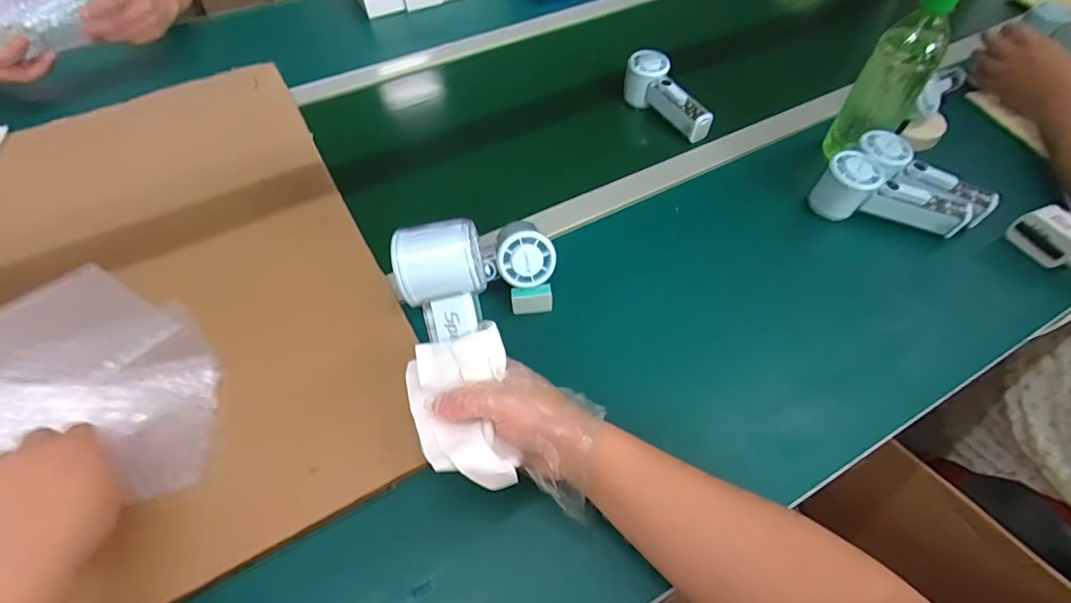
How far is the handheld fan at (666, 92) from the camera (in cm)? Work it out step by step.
Endpoints: (626, 67), (713, 121)
Actual size ≈ 14.2 cm
Apparent size = √((713 - 626)² + (121 - 67)²) = 102 px
Focal length ≈ 500 px
Distance = focal length · actual size / apparent size = 500 · 14.2 / 102 = 69.6 cm
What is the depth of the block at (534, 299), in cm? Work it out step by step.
Endpoints: (511, 299), (553, 299)
Actual size ≈ 4.3 cm
Apparent size = 553 - 511 = 42 px
Distance = focal length · actual size / apparent size = 500 · 4.3 / 42 = 51.2 cm
